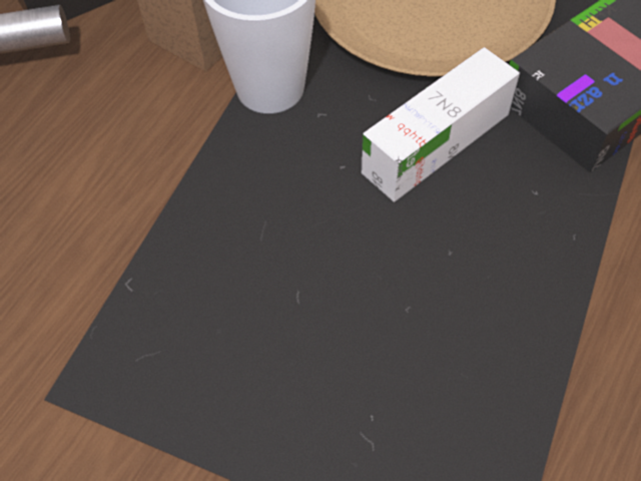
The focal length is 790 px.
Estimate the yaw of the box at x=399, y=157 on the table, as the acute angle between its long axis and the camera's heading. 51 deg
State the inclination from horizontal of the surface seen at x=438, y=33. 0 deg
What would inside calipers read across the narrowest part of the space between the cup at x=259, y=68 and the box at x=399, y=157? 0.056 metres
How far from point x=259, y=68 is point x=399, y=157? 0.088 metres
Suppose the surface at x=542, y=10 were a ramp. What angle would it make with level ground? 30 deg
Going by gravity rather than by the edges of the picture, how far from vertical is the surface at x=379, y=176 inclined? 0 deg
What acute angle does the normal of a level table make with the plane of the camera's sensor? 58 deg
